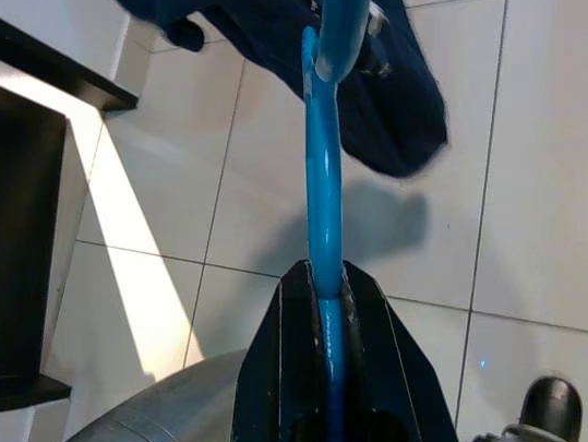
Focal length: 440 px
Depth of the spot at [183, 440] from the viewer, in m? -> 0.301 meters
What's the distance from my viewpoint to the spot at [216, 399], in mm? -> 336 millimeters
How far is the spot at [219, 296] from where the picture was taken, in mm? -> 950 millimeters
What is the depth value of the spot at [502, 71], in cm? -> 76.2 centimeters
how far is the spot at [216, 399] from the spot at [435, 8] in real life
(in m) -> 0.812 meters
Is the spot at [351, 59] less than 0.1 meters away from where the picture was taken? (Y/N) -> Y
